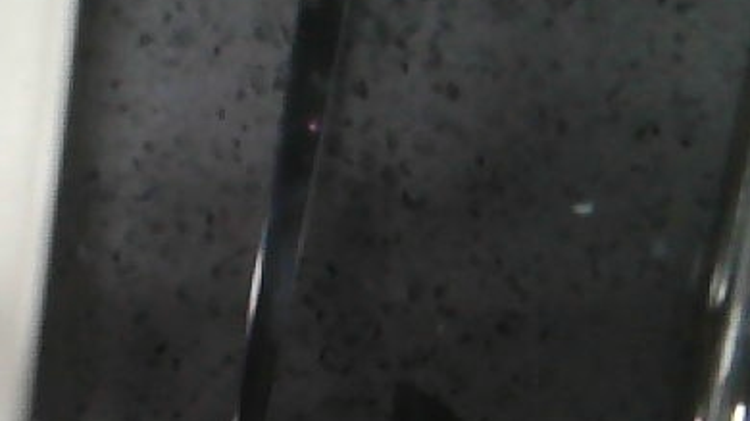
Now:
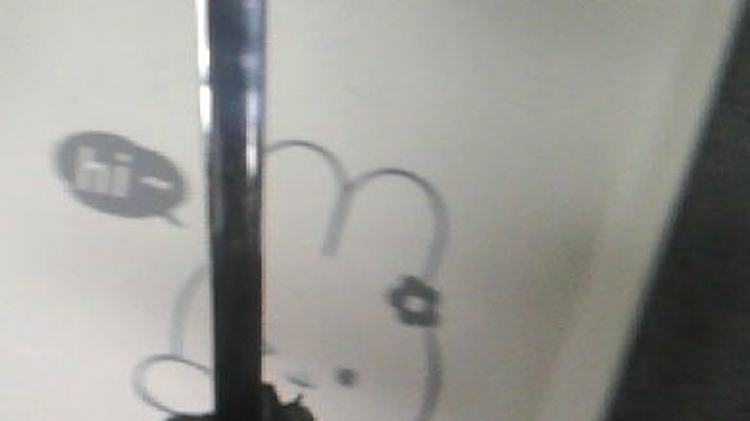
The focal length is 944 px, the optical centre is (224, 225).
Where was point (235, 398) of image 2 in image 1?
moved
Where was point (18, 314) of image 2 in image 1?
out of view
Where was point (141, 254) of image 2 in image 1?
out of view
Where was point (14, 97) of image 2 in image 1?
out of view
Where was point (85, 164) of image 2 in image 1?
out of view
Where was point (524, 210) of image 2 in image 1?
out of view
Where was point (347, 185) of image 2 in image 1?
out of view
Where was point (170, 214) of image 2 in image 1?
out of view
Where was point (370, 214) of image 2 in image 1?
out of view
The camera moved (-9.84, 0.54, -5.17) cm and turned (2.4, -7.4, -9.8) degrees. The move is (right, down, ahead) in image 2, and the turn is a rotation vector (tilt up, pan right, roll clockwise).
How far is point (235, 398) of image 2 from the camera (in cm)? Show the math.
Match in image 1: it moved, so can't triangulate
Depth ≈ 10.0 cm
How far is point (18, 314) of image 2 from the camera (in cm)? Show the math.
Match in image 1: out of view, so can't triangulate
Depth ≈ 22.8 cm
